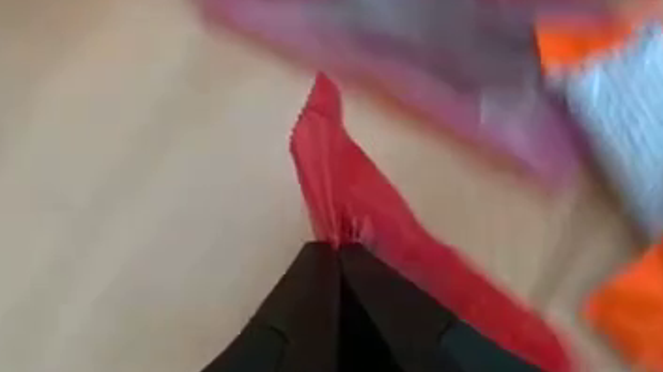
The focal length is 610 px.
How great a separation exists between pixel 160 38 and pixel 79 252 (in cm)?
6.2

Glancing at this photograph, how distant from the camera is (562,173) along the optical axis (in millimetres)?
161

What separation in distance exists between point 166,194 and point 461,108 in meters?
0.080

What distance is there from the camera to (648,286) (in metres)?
0.146

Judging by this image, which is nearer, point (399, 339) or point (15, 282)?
point (399, 339)

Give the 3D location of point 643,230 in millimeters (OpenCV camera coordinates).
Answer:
(80, 11, 164)

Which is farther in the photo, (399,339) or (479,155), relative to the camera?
(479,155)

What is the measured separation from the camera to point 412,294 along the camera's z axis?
84 millimetres

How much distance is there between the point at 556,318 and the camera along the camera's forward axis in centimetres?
16.0

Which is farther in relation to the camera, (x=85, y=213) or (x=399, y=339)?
(x=85, y=213)

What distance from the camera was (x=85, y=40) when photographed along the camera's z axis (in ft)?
0.529

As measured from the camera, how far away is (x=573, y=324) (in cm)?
16.0

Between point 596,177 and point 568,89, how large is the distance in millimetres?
25

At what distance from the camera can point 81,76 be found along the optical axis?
160 mm

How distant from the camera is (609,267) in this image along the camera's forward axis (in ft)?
0.535

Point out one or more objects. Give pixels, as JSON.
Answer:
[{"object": "red candy packet", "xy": [374, 226]}]

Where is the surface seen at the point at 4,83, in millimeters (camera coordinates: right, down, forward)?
(-90, -28, 158)

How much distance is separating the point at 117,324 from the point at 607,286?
121 mm
